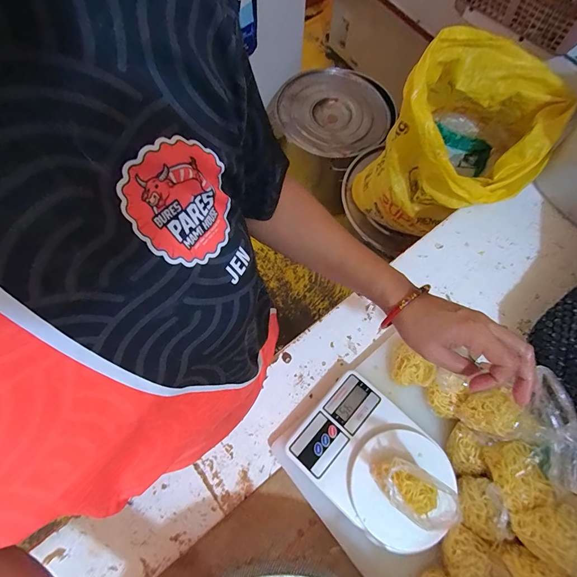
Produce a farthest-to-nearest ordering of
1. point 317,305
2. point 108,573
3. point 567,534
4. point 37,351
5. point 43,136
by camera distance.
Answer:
1. point 317,305
2. point 108,573
3. point 567,534
4. point 37,351
5. point 43,136

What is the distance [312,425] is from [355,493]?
99 mm

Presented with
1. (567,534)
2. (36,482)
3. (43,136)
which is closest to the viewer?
(43,136)

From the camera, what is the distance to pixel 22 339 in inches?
6.06

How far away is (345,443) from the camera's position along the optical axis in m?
0.47

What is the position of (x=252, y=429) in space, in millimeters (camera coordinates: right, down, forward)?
(-55, 215, 509)

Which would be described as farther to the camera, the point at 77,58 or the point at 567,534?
the point at 567,534

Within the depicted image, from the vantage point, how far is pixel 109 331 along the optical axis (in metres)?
0.18

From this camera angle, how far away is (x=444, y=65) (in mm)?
568

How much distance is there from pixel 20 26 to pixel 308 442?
484 millimetres

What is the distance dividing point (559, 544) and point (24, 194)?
56.9 centimetres

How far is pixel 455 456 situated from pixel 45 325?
0.51 metres

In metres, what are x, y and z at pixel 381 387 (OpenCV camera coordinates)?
(0.143, 0.152, 0.515)

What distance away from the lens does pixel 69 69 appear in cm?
13.4

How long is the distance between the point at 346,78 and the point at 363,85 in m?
0.07

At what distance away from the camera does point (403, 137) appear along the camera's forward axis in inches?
25.58

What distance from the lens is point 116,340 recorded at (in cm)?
18.6

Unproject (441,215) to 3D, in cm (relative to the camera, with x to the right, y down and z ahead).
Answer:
(34.9, -16.7, 76.5)

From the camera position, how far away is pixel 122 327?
7.27 inches

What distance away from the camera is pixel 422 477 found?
36.5cm

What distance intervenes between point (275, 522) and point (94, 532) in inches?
9.93

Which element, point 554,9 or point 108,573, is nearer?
point 108,573
